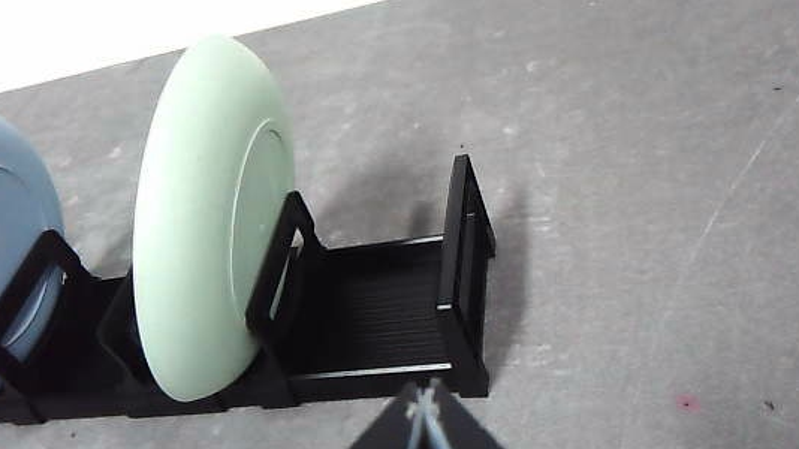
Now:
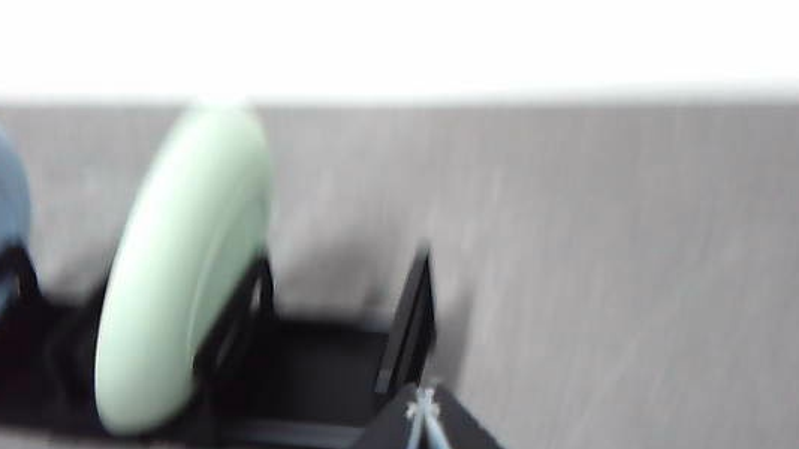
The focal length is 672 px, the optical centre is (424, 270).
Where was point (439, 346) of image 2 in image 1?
[498, 255]
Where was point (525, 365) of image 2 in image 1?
[596, 256]
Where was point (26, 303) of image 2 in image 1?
[78, 285]
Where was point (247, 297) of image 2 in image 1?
[287, 240]
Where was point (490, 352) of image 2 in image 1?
[554, 249]
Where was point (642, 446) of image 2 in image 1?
[741, 321]
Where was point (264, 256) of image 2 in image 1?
[295, 193]
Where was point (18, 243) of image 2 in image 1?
[53, 227]
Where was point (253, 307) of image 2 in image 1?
[298, 248]
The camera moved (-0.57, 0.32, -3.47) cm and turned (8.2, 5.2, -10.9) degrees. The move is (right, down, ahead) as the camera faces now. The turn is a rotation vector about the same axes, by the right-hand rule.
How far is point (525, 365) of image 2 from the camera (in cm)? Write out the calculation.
In image 1: (596, 256)
Lens distortion: small
Without the rotation = (596, 256) rotated by (-8.2, -5.2, 10.9) degrees = (524, 378)
Disparity in y = 378 − 365 = 13 px
Pixels from centre = 378 − 270 = 108 px
Depth = (focal length × move down − pixels from centre × move ahead) ÷ disparity = (672 × 0.32 − 108 × (-3.47)) ÷ 13 = (215.04 − (-374.76)) ÷ 13 = 589.8 ÷ 13 = 45.4 cm
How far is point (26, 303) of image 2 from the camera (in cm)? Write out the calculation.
In image 1: (78, 285)
Lens distortion: small
Without the rotation = (78, 285) rotated by (-8.2, -5.2, 10.9) degrees = (-11, 309)
Disparity in x = -11 − 26 = -37 px
Pixels from centre = -11 − 424 = -435 px
Depth = (focal length × move right − pixels from centre × move ahead) ÷ disparity = (672 × (-0.57) − (-435) × (-3.47)) ÷ (-37) = (-383.04 − 1509.45) ÷ (-37) = -1892.49 ÷ (-37) = 51.1 cm
